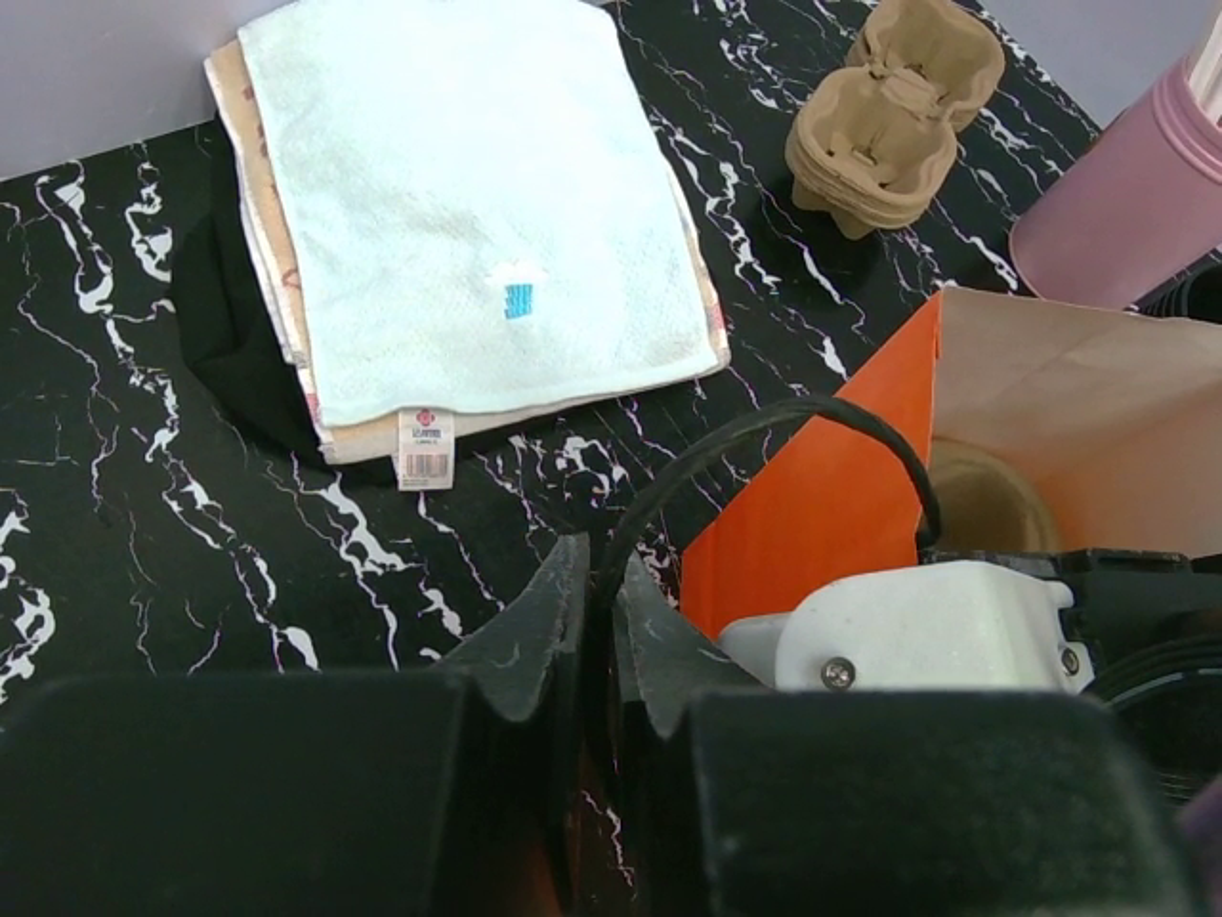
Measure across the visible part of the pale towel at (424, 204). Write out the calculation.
Real size ≈ 22.9 cm
Edges: (291, 233), (659, 154)
Size in the image = √((659 - 291)² + (233 - 154)²) = 376 px
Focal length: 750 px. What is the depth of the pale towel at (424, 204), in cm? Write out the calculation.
Distance = focal length · real size / size in the image = 750 · 22.9 / 376 = 45.7 cm
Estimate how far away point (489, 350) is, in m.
0.43
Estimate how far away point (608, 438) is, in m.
0.45
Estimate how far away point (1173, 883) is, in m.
0.03
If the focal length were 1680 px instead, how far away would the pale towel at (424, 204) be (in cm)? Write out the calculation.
Distance = focal length · real size / size in the image = 1680 · 22.9 / 376 = 102.3 cm
